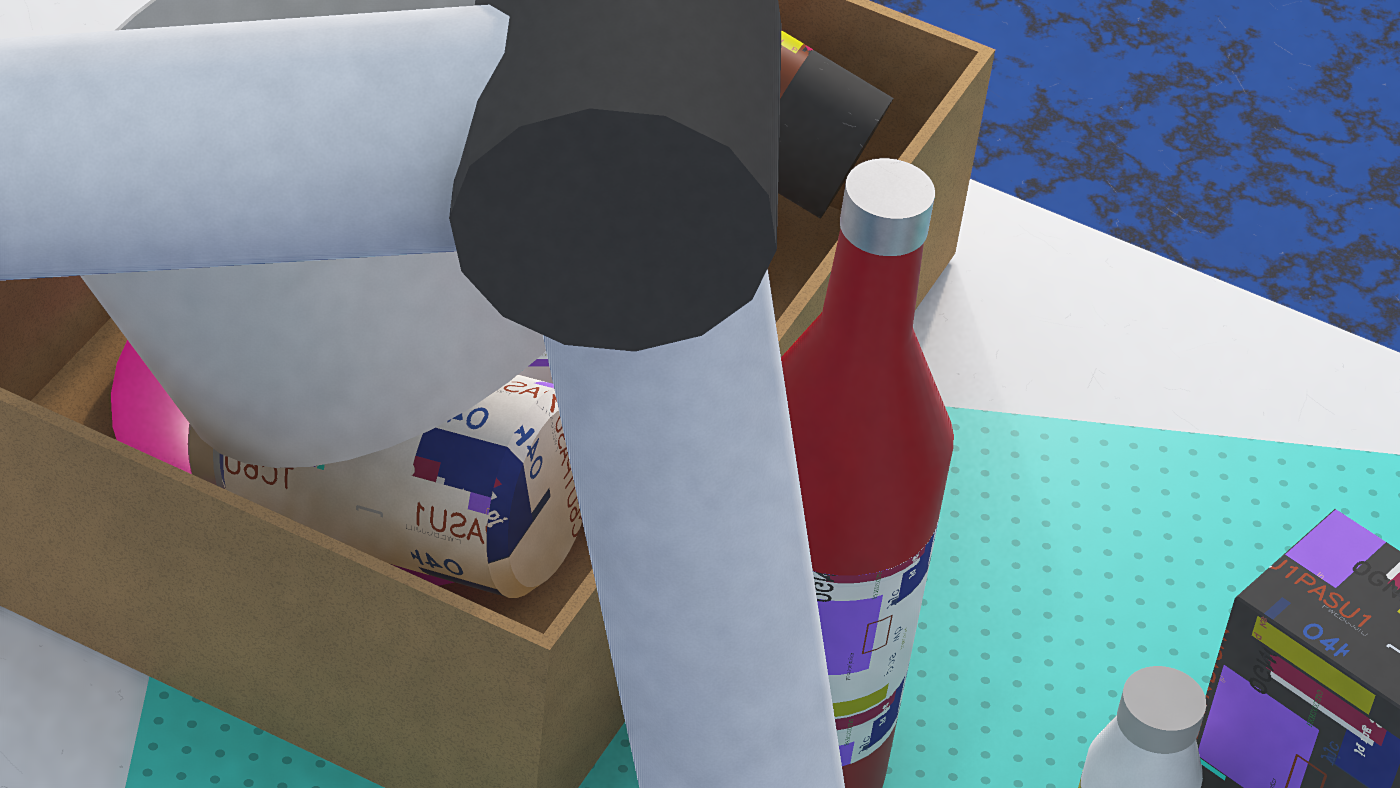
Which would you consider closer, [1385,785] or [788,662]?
[788,662]

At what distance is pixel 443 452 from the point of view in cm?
135.7

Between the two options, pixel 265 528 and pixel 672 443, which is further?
pixel 265 528

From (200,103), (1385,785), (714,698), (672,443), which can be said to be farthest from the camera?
(1385,785)

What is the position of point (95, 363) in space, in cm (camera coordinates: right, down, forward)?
(-25.7, -1.3, 151.1)

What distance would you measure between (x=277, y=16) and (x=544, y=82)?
576 millimetres

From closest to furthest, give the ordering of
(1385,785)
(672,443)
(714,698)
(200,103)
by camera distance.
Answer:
(200,103)
(672,443)
(714,698)
(1385,785)

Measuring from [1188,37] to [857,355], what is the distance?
1.87m

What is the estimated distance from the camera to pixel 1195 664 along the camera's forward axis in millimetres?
1452

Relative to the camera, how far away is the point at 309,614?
4.336ft

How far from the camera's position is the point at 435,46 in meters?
0.88

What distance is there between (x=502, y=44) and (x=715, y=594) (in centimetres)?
18.4

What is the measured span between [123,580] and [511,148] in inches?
21.89

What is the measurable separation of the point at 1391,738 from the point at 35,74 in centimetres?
57.9

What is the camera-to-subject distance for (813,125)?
1488 mm

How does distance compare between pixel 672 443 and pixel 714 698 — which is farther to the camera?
pixel 714 698

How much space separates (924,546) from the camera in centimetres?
127.9

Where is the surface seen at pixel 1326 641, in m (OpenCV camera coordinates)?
(0.221, 0.087, 1.255)

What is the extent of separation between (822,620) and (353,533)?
20.8 centimetres

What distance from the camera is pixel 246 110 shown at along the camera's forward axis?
0.88 m

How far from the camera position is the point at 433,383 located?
129.2cm

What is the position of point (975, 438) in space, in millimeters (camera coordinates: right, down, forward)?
(119, 19, 1533)

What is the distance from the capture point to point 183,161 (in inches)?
34.70
